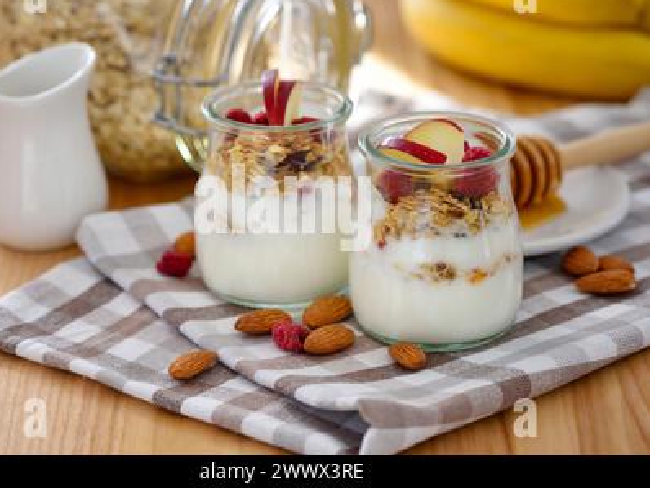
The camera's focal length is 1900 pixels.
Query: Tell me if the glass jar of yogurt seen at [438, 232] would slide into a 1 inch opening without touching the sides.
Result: No.
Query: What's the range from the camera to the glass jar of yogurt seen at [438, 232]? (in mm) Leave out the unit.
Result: 796
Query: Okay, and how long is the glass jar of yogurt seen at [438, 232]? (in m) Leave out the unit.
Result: 0.101
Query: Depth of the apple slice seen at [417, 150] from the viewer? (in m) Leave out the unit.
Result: 0.803
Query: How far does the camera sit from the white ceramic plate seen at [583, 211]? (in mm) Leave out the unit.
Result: 942
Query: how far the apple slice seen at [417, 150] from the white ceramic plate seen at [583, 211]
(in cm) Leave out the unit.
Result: 16.9
